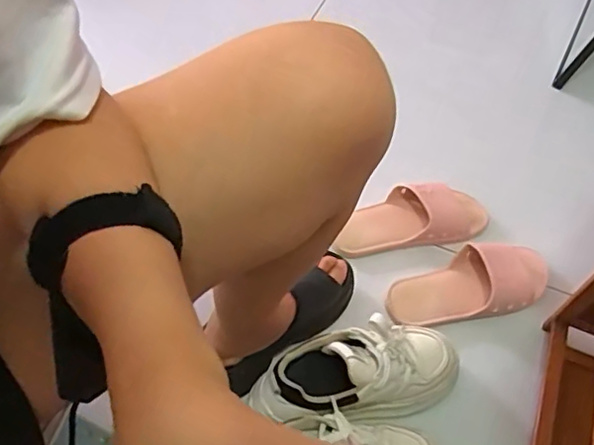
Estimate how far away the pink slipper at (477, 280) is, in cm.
78.3
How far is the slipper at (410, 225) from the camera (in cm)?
83.4
